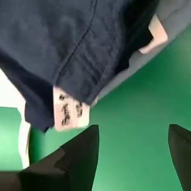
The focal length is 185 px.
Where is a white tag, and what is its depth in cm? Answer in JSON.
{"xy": [71, 111], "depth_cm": 18.6}
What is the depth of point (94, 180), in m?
0.287
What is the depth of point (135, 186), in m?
0.264
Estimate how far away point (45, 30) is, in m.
0.144
